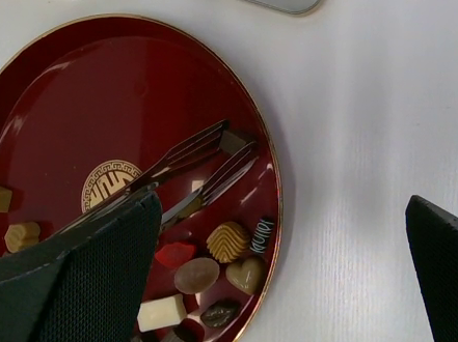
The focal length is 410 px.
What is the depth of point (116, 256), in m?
0.112
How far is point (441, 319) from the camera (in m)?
0.116
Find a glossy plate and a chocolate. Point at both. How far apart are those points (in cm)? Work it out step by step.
Glossy plate: at (92, 103), depth ≈ 35.1 cm
Chocolate: at (219, 315), depth ≈ 30.4 cm
Gap across the image ≈ 20.3 cm
Depth gap = 35.1 - 30.4 = 4.7 cm
Total distance = √(gap across the image² + depth gap²) = √(20.3² + 4.7²) = 20.8 cm
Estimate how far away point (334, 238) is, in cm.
29.9
